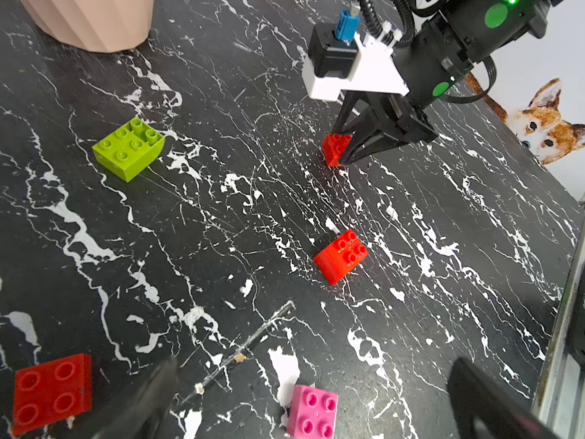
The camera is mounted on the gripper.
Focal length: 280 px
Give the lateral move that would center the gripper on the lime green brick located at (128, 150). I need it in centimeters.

16.0 cm left

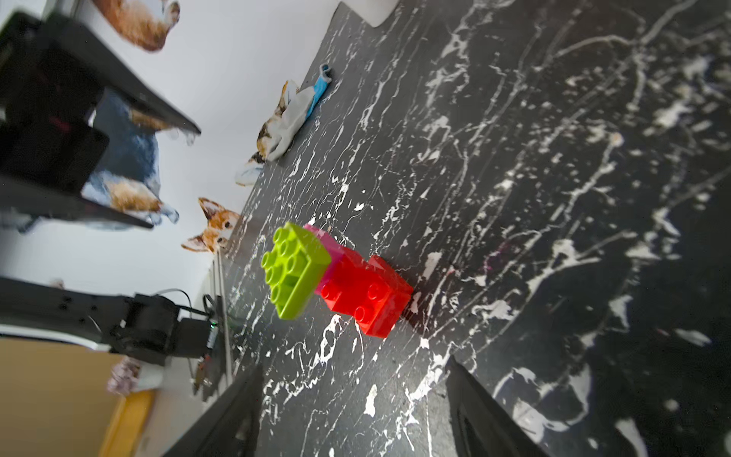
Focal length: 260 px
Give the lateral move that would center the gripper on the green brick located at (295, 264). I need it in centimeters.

2.9 cm left

